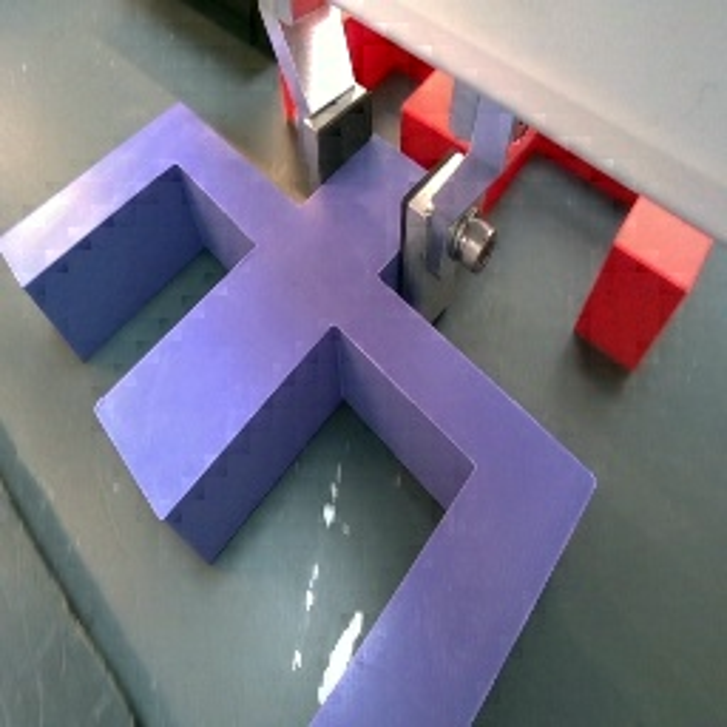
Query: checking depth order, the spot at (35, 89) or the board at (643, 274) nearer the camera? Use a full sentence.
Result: Between the spot at (35, 89) and the board at (643, 274), the lens is nearest to the board at (643, 274).
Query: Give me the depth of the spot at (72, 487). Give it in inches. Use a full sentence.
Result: From where the picture was taken, the spot at (72, 487) is about 5.1 in away.
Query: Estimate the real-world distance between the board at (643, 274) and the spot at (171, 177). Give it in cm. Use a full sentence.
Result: Measured point to point, the board at (643, 274) and the spot at (171, 177) are 15.3 cm apart.
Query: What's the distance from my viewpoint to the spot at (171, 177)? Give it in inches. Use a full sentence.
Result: Along the camera's viewing axis, the spot at (171, 177) is 6.3 in out.
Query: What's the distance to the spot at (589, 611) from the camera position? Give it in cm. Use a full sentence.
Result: The depth of the spot at (589, 611) is 11.0 cm.
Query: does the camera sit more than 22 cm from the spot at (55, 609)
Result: nope
